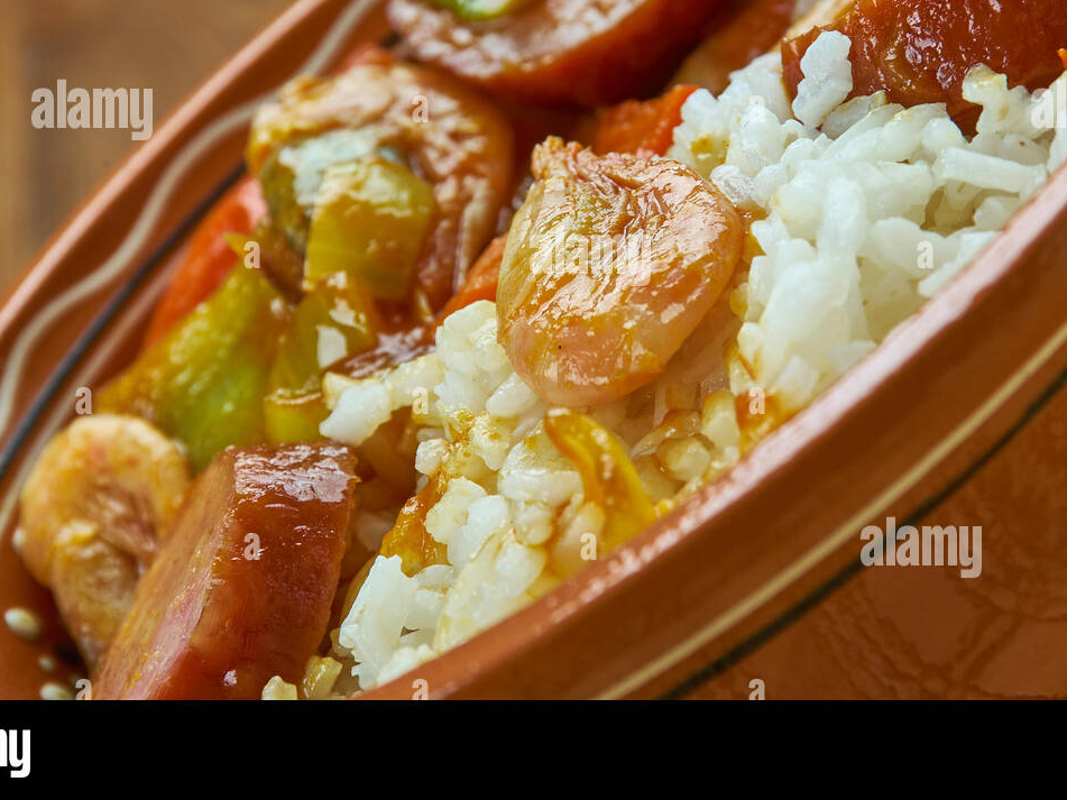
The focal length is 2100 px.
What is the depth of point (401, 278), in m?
0.243
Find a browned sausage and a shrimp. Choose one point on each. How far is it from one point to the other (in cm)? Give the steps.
Browned sausage: at (1019, 5), depth: about 19.3 cm
Shrimp: at (609, 269), depth: about 19.3 cm
Offset across the image: about 4.5 cm
Depth offset = 19.3 - 19.3 = 0.0 cm
Straight-line distance = sqrt(offset across the image^2 + depth offset^2) = sqrt(4.5^2 + 0.0^2) = 4.5 cm
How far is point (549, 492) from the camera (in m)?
0.185
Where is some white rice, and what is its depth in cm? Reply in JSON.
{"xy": [760, 348], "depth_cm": 17.9}
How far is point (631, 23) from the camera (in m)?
0.244
